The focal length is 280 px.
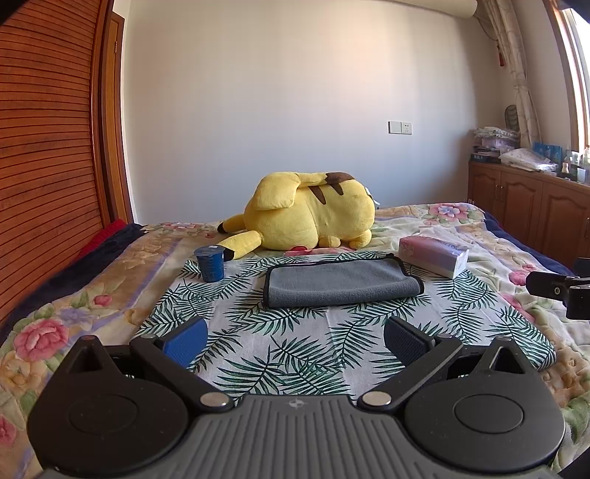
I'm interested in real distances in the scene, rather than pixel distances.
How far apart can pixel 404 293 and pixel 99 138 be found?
1.011 m

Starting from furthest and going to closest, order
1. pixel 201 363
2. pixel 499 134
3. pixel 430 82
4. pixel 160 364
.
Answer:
pixel 430 82
pixel 499 134
pixel 201 363
pixel 160 364

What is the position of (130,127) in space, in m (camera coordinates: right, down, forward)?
(-1.191, -0.913, 1.529)

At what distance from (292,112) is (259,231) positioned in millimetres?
1185

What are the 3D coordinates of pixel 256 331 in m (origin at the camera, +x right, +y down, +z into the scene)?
(-0.061, 0.113, 0.395)

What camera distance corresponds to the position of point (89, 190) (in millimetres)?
688

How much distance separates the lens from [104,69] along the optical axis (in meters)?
0.610

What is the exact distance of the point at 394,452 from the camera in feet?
0.138

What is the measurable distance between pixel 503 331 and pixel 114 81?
2.278 metres

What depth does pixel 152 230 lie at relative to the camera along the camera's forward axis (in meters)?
0.894

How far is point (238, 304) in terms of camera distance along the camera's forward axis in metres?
0.480

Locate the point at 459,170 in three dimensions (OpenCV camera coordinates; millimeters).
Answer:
(1186, -622, 1692)

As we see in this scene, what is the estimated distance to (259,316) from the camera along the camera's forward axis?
436mm

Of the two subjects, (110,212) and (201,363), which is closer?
(201,363)

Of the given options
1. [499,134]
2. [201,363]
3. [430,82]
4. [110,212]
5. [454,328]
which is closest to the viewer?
[201,363]

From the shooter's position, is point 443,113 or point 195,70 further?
point 443,113

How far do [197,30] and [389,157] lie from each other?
1616 mm

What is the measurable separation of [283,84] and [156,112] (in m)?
0.887

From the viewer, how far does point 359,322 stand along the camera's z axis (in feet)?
1.363

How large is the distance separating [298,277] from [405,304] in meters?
0.218

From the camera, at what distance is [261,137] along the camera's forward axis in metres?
1.628

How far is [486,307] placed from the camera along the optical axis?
1.354 feet

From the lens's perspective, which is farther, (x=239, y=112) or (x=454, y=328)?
(x=239, y=112)
